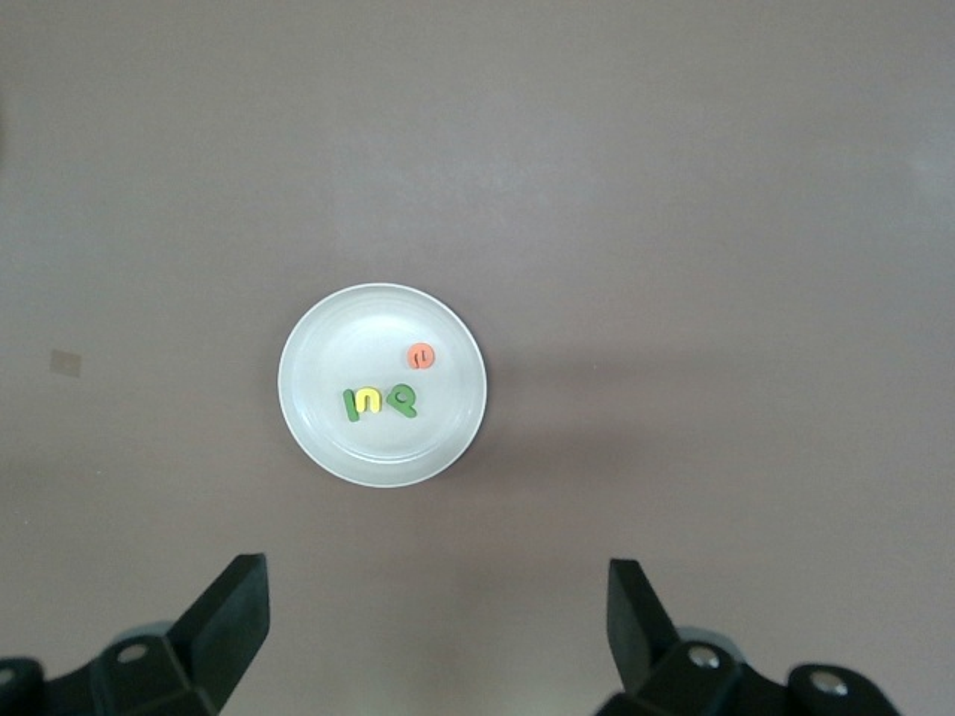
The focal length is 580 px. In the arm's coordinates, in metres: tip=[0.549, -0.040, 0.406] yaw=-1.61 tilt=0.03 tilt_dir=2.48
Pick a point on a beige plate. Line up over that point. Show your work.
Beige plate: pixel (358, 333)
Spot straight below the gripper: (472, 366)
Gap right in the image ≈ -0.110 m
Gap up in the image ≈ 0.032 m
Image right, in the arm's axes = (cos(yaw), sin(yaw)) = (cos(-1.61), sin(-1.61)) = (-0.039, -0.999)
Image up, in the arm's axes = (-sin(yaw), cos(yaw)) = (0.999, -0.039)
Move = gap right × image right + gap up × image up = -0.110 × (-0.039, -0.999) + 0.032 × (0.999, -0.039) = (0.036, 0.109) m
New position = tip + move = (0.549, -0.040) + (0.036, 0.109) = (0.585, 0.069) m
Distance to move = √(0.036² + 0.109²) = 0.115 m
Lined up to begin with (within 0.02 m)? 0.115 ≥ 0.02, so no
